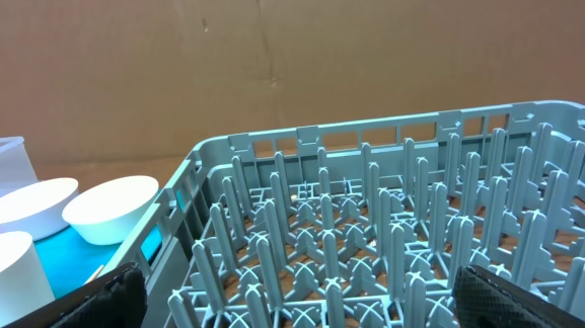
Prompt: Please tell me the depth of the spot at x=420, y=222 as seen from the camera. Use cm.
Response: About 36.7 cm.

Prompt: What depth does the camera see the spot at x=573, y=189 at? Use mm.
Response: Roughly 365 mm from the viewpoint.

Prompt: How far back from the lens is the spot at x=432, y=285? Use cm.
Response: Estimated at 29.4 cm.

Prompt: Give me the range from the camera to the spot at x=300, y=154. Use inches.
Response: It's roughly 17.9 in from the lens.

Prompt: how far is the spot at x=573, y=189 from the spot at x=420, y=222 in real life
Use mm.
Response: My estimate is 181 mm.

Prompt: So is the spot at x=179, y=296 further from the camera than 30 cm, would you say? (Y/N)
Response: N.

